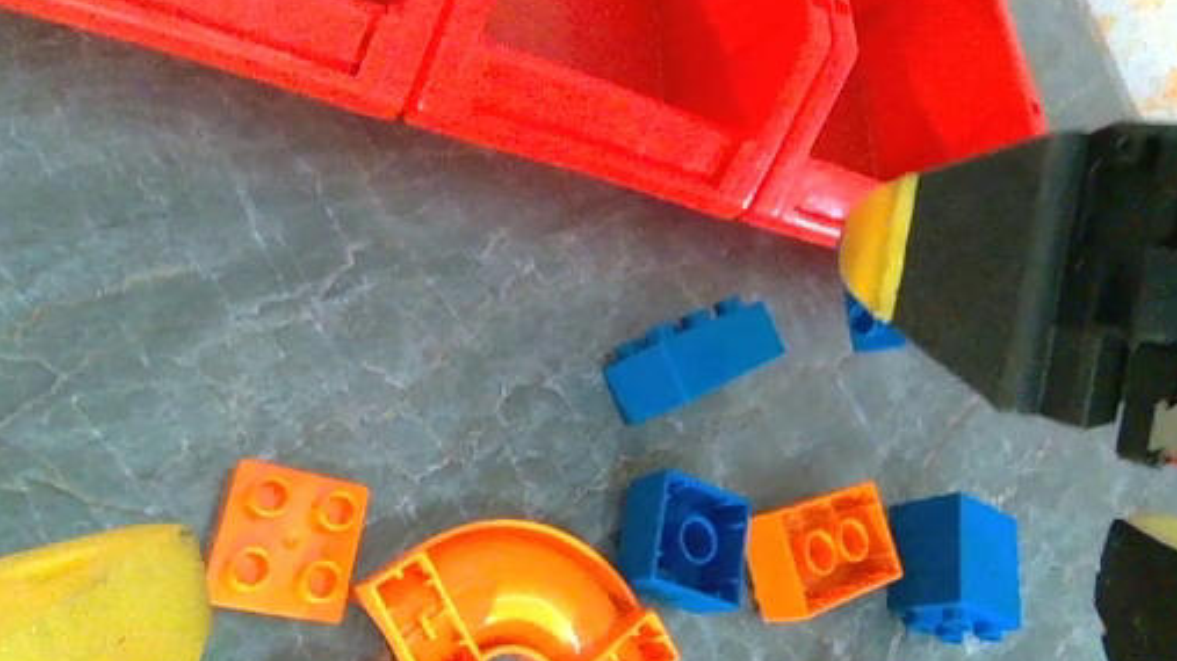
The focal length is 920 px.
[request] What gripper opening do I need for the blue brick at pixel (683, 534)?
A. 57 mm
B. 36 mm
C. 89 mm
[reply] B
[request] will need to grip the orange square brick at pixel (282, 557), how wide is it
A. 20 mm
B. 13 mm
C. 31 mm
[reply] C
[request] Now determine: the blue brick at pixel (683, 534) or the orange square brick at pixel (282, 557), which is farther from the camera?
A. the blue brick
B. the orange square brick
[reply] A
